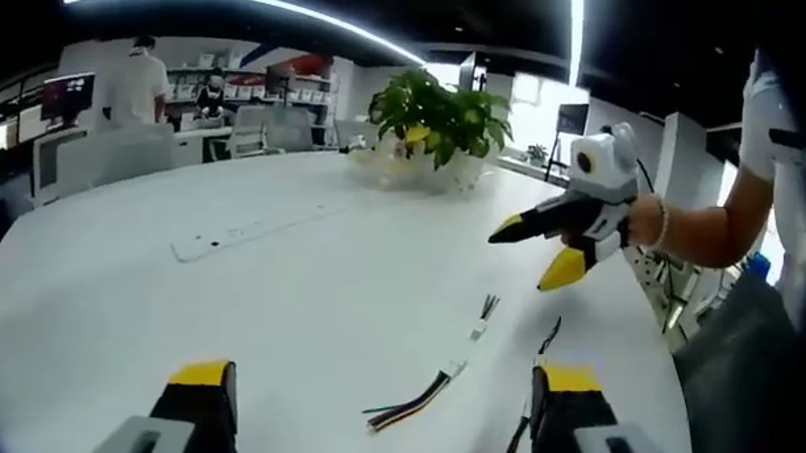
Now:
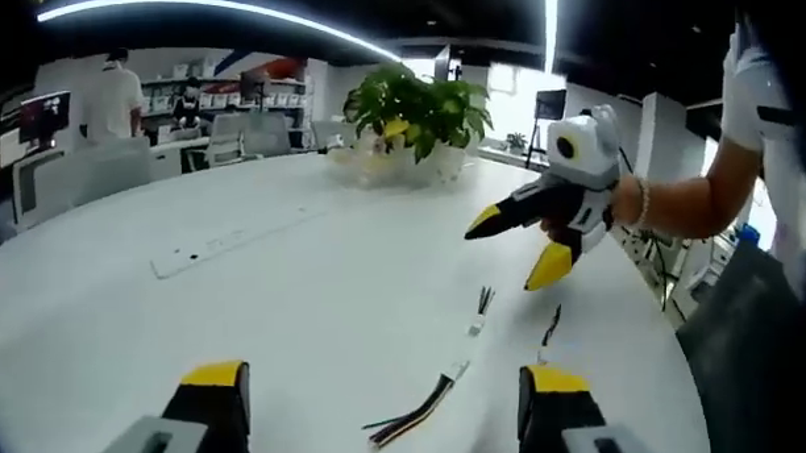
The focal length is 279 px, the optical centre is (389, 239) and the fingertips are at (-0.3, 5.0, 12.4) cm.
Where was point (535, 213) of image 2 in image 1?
[557, 226]
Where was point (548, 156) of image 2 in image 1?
[568, 170]
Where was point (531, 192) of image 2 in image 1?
[553, 205]
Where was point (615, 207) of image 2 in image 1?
[633, 223]
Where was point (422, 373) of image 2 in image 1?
[422, 368]
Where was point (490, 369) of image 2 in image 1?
[488, 370]
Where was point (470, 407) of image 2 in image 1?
[468, 403]
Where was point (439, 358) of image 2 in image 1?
[438, 356]
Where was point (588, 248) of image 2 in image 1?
[602, 257]
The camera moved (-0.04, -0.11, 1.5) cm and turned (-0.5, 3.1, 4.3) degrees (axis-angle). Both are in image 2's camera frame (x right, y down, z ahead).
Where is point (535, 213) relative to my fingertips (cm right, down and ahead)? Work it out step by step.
In image 1: (557, 226)
Lens distortion: too large to triangulate
Depth ≈ 26.1 cm
Right of the camera ≈ 15.2 cm
Down from the camera ≈ -2.6 cm
Offset = (right, down, depth) - fingertips = (15.2, -2.6, 26.1) - (-0.3, 5.0, 12.4) = (15.5, -7.6, 13.7) cm
Between the fingers? no
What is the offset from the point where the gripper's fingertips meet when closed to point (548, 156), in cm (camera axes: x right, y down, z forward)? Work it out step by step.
In image 1: (568, 170)
Lens distortion: too large to triangulate
Depth ≈ 24.4 cm
Right of the camera ≈ 16.4 cm
Down from the camera ≈ -8.6 cm
Offset = (right, down, depth) - fingertips = (16.4, -8.6, 24.4) - (-0.3, 5.0, 12.4) = (16.7, -13.6, 12.0) cm
Between the fingers? no
